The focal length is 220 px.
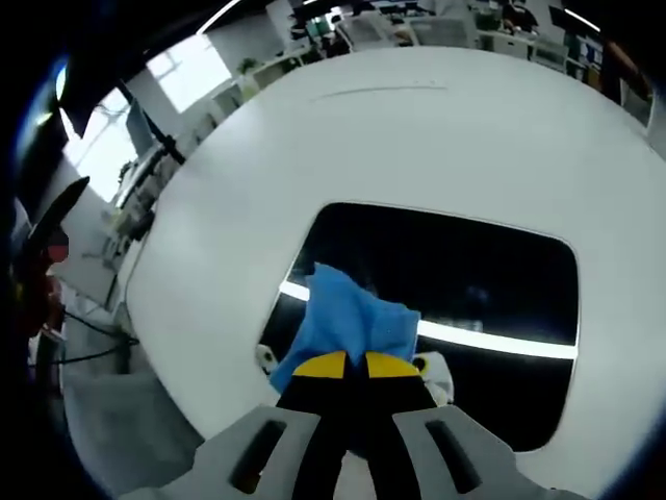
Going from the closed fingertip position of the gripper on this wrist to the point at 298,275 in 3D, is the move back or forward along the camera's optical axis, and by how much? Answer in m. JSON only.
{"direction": "forward", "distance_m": 0.043}

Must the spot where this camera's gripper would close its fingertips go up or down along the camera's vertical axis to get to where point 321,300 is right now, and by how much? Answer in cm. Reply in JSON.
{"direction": "up", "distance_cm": 2.9}

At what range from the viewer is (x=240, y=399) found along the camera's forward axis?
13.5cm

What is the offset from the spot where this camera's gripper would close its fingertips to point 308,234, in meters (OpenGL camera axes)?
(-0.043, 0.073, -0.060)

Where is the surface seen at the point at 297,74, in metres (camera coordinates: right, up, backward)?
(-0.205, 0.773, -0.688)

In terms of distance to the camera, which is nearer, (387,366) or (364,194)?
(387,366)

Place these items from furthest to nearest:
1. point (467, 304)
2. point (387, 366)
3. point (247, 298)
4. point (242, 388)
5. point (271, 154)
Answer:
point (271, 154) → point (247, 298) → point (242, 388) → point (467, 304) → point (387, 366)

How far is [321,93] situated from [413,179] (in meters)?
0.393

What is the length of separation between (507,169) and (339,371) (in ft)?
0.741

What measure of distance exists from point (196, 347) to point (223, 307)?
0.057 meters

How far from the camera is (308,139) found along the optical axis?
0.289m

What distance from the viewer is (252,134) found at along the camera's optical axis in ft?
1.285

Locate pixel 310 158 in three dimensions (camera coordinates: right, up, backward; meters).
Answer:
(-0.043, 0.122, -0.257)

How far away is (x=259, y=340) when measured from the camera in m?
0.153

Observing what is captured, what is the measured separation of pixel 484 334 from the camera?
10.7 centimetres

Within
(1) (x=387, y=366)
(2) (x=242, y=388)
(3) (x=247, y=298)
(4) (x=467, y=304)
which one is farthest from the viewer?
(3) (x=247, y=298)

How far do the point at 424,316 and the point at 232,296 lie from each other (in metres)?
0.168

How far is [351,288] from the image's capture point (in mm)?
129

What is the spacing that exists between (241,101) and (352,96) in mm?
4886

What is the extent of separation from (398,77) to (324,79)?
253mm

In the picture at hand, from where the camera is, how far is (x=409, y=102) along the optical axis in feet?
0.892

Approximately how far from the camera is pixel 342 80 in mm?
424

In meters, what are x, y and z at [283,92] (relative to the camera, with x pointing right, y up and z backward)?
(-0.197, 0.523, -0.542)

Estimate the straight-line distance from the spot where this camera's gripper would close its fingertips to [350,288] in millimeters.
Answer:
37

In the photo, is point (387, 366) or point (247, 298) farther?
point (247, 298)

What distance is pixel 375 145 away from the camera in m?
0.232

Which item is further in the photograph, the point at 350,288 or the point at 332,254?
the point at 332,254
